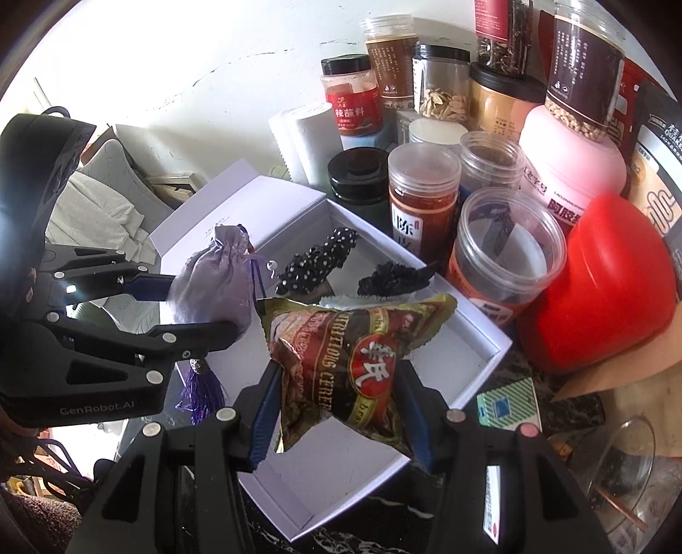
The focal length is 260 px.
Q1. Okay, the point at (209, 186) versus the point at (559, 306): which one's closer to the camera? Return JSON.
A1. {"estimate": "point at (559, 306)"}

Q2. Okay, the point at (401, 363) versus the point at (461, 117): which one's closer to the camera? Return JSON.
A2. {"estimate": "point at (401, 363)"}

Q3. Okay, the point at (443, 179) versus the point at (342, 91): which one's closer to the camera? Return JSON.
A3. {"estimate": "point at (443, 179)"}

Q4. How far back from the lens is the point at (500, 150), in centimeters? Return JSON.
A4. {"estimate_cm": 16.4}

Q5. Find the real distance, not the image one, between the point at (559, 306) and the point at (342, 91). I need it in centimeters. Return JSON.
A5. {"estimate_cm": 30.5}

